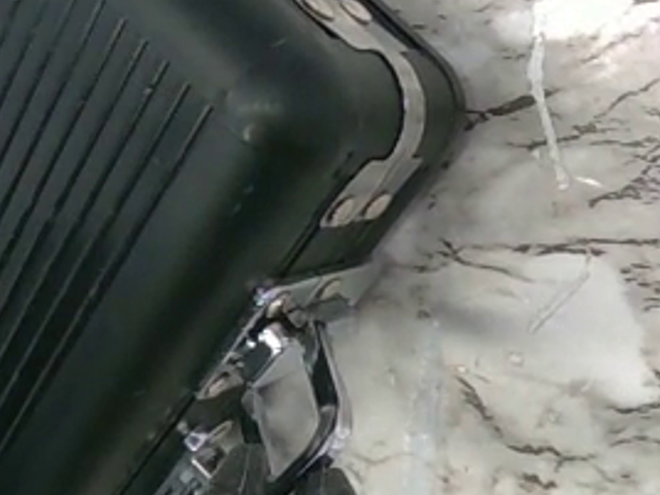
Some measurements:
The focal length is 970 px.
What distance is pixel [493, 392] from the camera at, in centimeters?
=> 19.4 centimeters
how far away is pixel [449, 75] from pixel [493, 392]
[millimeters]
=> 63 millimeters
